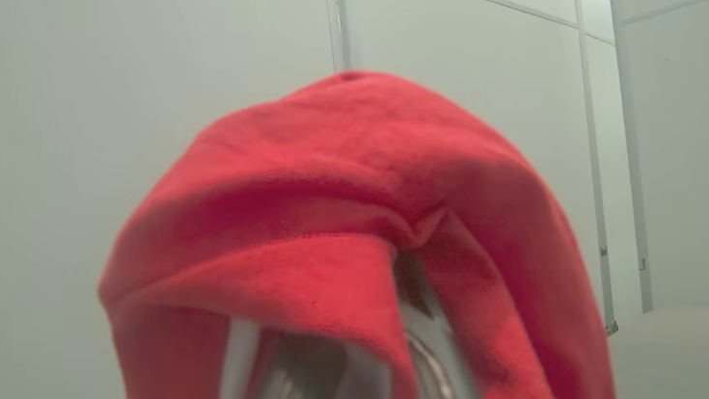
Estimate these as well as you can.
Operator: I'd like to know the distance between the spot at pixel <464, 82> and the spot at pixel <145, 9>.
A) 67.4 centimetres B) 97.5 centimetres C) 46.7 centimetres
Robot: A
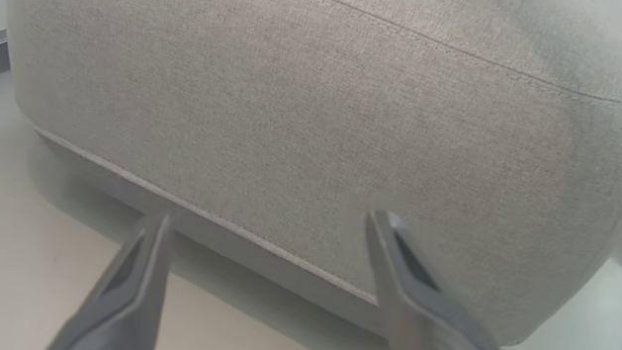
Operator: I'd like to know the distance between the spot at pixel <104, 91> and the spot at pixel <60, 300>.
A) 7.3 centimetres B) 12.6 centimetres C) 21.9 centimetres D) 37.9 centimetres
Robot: C
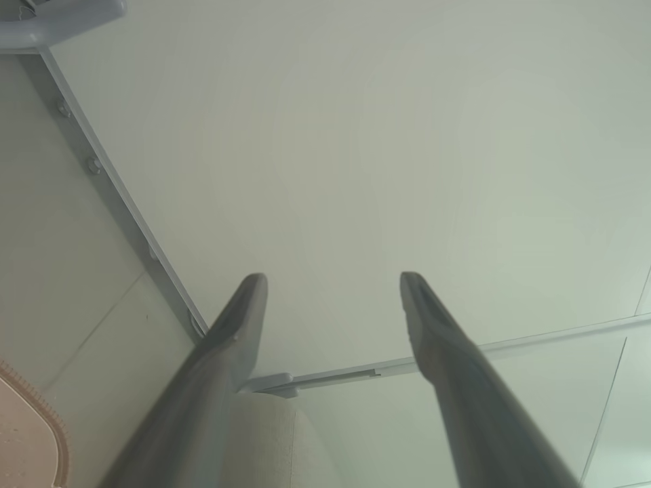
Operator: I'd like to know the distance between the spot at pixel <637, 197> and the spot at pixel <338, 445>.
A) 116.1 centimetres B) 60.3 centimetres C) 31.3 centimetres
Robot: A
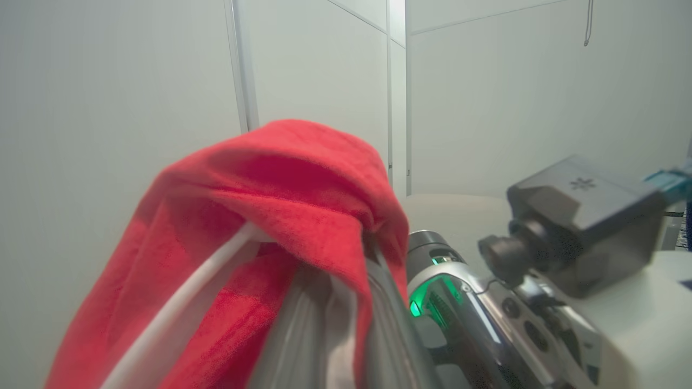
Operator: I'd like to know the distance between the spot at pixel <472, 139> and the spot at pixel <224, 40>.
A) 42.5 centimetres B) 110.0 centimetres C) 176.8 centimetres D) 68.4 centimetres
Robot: B
